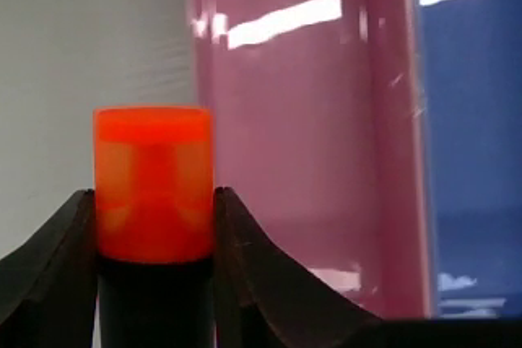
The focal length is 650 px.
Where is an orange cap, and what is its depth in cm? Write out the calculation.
Position in the image: (153, 184)
Edge pixels: (152, 106), (155, 263)
Size in pixels = sqrt((155 - 152)^2 + (263 - 106)^2) = 157 px
Actual size ≈ 3.3 cm
Distance from the camera = focal length * actual size / size in pixels = 650 * 3.3 / 157 = 13.7 cm
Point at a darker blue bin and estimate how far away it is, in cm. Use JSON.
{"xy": [519, 83], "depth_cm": 26.6}
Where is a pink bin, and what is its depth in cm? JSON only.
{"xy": [308, 100], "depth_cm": 27.7}
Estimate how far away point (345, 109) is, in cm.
27.4
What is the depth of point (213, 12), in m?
0.282
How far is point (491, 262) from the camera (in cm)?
26.5
